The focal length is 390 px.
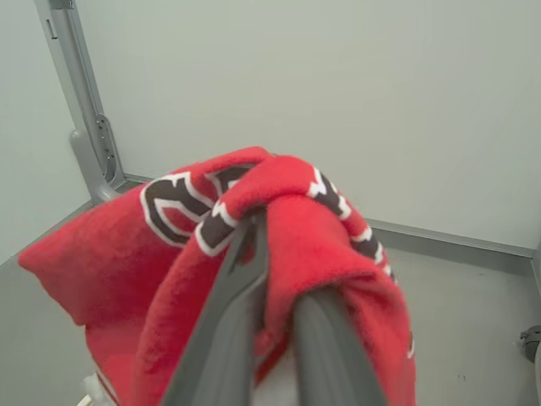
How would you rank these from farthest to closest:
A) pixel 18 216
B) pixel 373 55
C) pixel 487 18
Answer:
pixel 18 216 → pixel 373 55 → pixel 487 18

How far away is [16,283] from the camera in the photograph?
2.529 ft

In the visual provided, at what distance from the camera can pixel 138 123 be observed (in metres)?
0.858

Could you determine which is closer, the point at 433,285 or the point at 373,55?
the point at 373,55

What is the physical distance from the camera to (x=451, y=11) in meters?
0.542

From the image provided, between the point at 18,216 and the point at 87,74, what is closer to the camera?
the point at 18,216

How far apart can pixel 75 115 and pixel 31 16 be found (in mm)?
198

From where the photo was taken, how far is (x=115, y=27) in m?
0.745

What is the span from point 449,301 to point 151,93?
708 millimetres

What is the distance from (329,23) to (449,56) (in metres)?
0.191

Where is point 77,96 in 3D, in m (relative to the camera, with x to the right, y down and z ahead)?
(-0.399, -0.221, 0.775)

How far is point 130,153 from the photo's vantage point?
36.19 inches

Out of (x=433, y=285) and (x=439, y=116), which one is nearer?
(x=439, y=116)

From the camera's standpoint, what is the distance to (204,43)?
0.699 m

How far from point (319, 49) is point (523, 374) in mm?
590

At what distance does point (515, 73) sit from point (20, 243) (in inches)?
35.15

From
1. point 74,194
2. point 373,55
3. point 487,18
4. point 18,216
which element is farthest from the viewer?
point 74,194

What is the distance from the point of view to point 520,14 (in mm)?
517

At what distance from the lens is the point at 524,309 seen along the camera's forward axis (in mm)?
673

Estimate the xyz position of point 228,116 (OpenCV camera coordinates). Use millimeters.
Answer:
(-83, -174, 765)

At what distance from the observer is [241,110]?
74.8 cm

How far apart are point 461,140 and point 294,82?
296 mm

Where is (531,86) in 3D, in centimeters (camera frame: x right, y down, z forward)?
(38.4, -17.1, 55.8)
